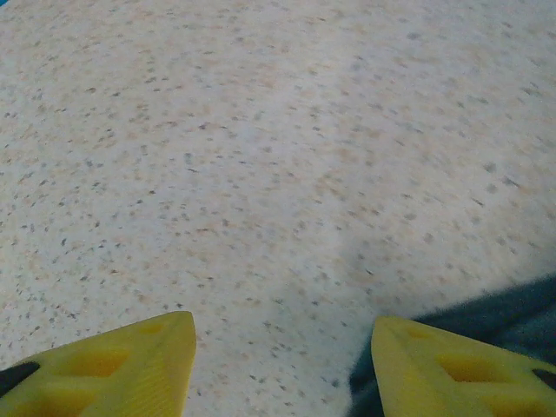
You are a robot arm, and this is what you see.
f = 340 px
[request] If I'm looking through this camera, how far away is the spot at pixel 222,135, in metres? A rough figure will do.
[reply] 0.17m.
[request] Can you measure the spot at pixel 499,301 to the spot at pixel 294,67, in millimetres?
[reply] 137mm.
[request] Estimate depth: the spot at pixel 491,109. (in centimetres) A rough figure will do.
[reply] 14cm.
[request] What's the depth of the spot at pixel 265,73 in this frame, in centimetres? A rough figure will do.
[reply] 17cm.
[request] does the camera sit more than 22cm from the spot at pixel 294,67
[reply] No.
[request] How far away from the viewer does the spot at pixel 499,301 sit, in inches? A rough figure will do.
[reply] 5in.
